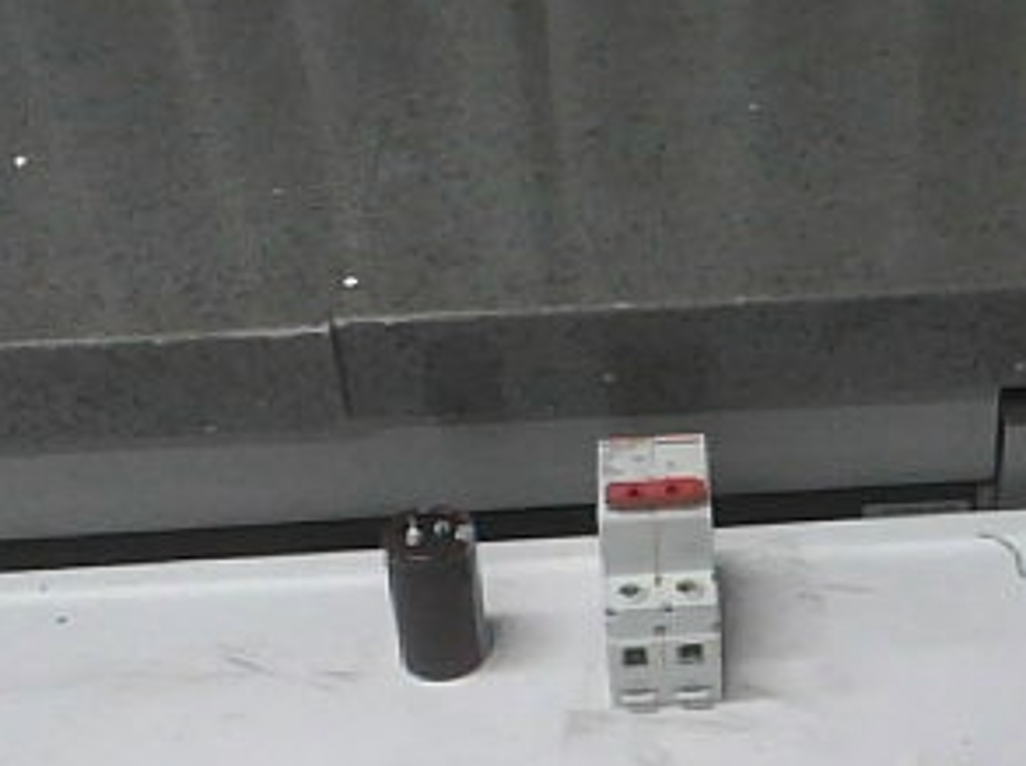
1. Do you think the dark cylinder is narrow enough for the gripper fingers if they open to 0.4 in? Answer yes or no.
no
2. Horizontal direction for moving the breaker to the dark cylinder? (left/right)
left
3. Is the breaker narrow enough for the fingers, given they open to 0.64 in? Answer yes or no.
no
